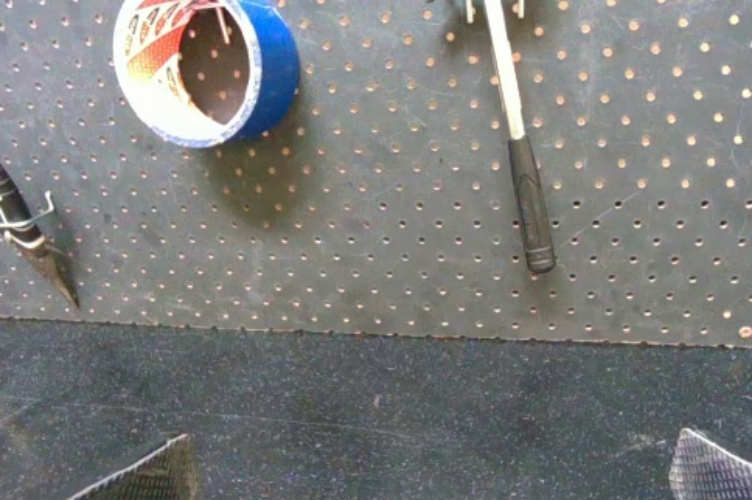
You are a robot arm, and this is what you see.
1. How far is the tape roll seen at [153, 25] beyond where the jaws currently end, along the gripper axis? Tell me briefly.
About 0.257 metres, forward only.
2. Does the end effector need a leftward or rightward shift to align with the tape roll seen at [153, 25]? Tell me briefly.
Should be left.
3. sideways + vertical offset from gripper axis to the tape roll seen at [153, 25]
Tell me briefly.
You'd move 0.171 metres to the left and 0.067 metres up.
